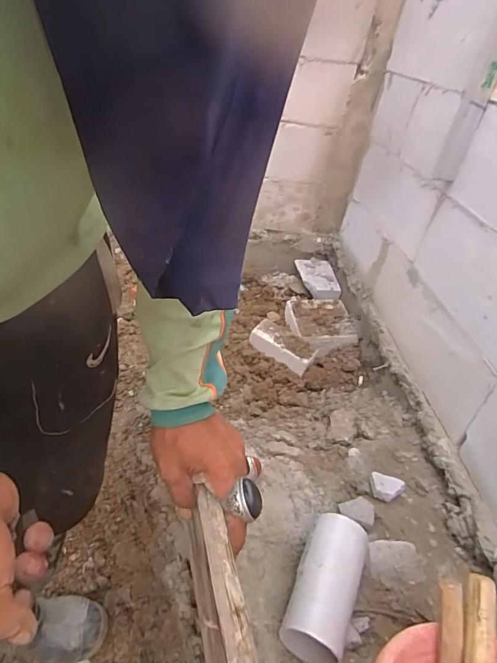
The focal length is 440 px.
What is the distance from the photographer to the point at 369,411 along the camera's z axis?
3.803 feet

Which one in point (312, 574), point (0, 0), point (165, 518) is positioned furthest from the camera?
point (165, 518)

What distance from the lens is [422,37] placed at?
47.66 inches

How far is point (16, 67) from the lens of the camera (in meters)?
0.18

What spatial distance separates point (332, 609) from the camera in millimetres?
659

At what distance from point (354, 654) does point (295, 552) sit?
6.35 inches

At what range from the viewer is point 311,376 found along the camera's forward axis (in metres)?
1.36

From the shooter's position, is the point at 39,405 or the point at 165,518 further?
the point at 165,518

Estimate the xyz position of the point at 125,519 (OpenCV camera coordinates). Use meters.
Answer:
(-0.257, 0.386, 0.902)

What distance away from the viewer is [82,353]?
1.535 feet

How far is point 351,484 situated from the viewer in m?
0.95

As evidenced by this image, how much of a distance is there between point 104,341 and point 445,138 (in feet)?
3.11

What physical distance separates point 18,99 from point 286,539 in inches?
31.62

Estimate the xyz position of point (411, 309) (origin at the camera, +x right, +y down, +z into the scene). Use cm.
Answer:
(41.4, -5.8, 117.4)

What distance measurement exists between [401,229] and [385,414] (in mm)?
506

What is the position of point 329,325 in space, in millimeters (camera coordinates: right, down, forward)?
(257, -21, 1451)

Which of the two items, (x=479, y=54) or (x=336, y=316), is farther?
(x=336, y=316)

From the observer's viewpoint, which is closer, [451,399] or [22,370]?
[22,370]

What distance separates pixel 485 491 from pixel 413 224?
66.0 centimetres

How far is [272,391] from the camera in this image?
1.29 metres

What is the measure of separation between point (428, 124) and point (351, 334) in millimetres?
625

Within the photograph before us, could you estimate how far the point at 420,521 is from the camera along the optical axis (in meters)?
0.90

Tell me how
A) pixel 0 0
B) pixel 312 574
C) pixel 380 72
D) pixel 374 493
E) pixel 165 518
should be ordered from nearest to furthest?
pixel 0 0 < pixel 312 574 < pixel 165 518 < pixel 374 493 < pixel 380 72
